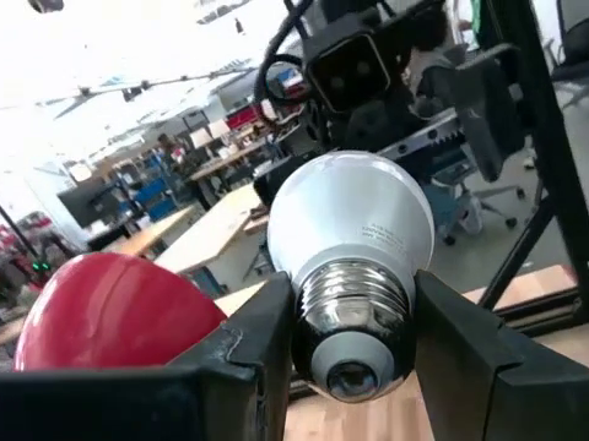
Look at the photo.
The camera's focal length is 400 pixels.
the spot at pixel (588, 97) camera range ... 3.7 m
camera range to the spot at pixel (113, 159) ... 5.0 m
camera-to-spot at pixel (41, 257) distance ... 3.9 m
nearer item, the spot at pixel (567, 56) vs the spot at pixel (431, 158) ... the spot at pixel (431, 158)
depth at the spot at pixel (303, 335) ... 0.1 m
